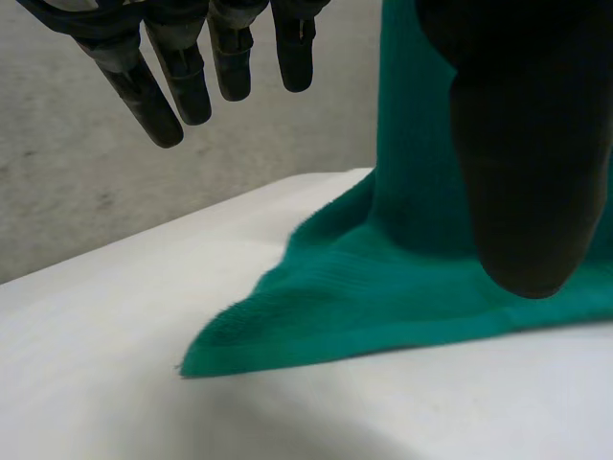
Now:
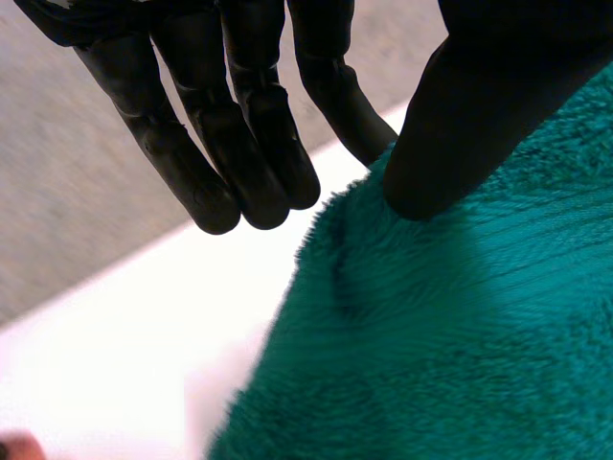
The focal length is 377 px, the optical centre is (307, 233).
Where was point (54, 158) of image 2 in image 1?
out of view
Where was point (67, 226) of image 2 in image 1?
out of view
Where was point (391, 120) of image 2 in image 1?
[196, 218]
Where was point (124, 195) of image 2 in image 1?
out of view
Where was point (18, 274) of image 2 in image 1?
out of view
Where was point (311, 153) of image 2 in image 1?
[101, 246]
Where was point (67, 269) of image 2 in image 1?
out of view
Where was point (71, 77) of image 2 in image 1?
out of view
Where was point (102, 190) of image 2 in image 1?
out of view
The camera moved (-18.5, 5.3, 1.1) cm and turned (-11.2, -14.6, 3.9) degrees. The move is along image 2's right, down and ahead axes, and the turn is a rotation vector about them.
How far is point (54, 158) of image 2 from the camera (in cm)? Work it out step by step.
Same point in image 1: out of view, so can't triangulate
Depth: about 47.6 cm
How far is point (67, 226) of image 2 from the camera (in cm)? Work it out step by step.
Same point in image 1: out of view, so can't triangulate
Depth: about 50.0 cm
